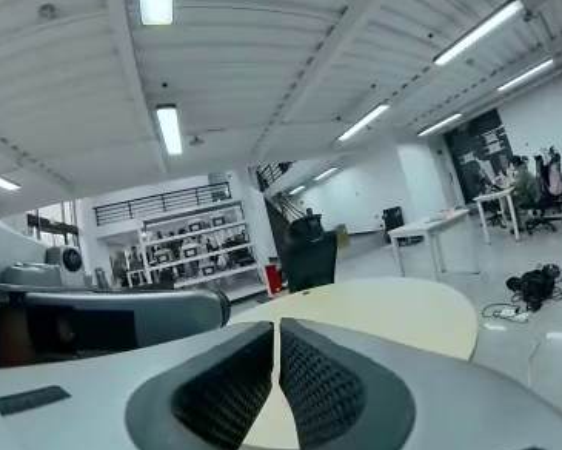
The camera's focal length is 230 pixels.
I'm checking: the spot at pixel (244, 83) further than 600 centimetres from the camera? No
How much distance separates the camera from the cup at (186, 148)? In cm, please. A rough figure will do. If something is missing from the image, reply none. none
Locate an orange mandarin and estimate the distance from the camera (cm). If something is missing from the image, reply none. none
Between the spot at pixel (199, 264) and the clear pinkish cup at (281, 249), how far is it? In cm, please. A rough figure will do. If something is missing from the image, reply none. none
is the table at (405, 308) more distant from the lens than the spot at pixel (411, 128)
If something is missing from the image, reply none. No
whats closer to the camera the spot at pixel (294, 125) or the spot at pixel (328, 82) I'd say the spot at pixel (328, 82).
